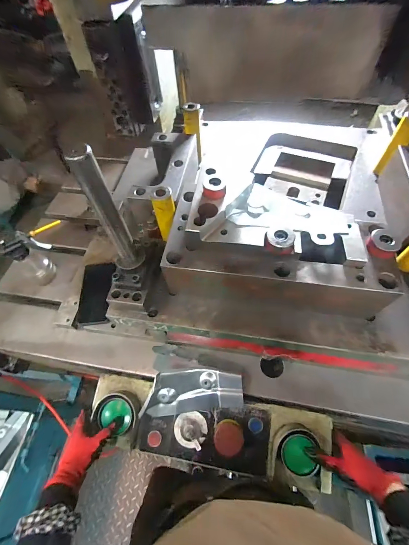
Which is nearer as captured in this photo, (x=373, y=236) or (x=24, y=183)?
(x=373, y=236)

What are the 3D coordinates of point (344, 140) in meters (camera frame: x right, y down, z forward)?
(0.430, -0.407, 0.802)

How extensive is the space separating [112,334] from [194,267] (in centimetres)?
29.8

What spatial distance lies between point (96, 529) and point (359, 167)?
1097mm

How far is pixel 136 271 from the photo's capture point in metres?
0.479

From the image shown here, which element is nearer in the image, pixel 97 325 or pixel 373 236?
pixel 373 236

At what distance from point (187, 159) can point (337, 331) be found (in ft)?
1.564

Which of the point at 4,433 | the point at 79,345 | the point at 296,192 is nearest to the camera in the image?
the point at 79,345

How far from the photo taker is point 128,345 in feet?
1.968

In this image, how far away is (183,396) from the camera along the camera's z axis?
543mm

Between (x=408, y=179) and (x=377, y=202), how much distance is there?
3.60 inches

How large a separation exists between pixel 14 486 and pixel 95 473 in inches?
9.66

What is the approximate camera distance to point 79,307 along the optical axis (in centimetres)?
63.6

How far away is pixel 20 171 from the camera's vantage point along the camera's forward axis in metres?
2.131

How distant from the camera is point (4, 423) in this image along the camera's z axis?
2.782 feet

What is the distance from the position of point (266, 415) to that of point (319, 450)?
10.7cm

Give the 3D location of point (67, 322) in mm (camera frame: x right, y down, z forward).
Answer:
(-323, 118, 618)

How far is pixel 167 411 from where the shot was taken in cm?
54.6

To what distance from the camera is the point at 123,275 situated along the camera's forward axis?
0.476m

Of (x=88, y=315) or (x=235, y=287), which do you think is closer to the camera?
(x=235, y=287)

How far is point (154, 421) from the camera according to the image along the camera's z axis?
1.788 ft

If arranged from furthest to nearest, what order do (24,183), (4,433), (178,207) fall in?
(24,183) → (4,433) → (178,207)

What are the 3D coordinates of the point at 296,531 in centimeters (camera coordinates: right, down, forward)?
(8.3, 23.3, 23.5)
